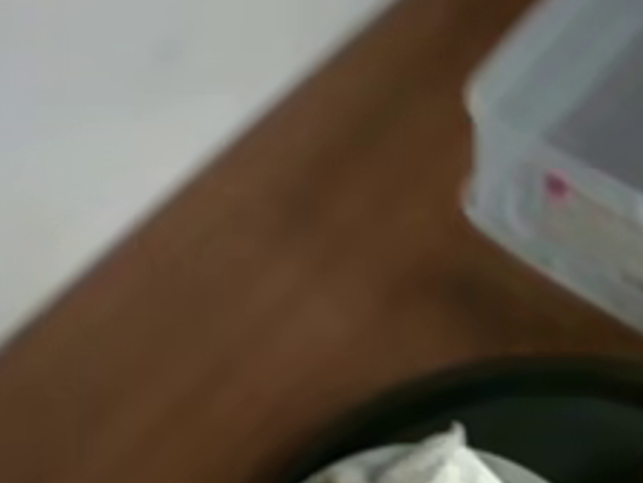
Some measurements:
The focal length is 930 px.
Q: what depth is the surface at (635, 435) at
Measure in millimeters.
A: 466 mm
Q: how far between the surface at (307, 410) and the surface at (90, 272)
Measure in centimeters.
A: 16.3 cm
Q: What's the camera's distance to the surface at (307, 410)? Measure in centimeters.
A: 49.3 cm
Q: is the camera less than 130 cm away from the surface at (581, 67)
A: yes
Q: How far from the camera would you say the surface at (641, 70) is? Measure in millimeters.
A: 614 mm
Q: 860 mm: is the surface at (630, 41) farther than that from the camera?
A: no
